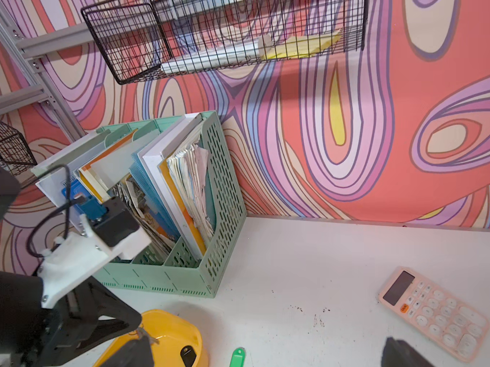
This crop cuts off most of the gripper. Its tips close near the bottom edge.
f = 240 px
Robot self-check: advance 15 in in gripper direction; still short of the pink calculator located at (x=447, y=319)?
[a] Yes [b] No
[b]
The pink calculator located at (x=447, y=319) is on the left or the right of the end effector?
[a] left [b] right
[b]
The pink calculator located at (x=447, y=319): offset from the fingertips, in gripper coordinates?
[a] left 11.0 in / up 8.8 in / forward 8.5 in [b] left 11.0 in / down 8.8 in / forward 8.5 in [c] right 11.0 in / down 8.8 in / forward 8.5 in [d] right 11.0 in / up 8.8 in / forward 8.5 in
[c]
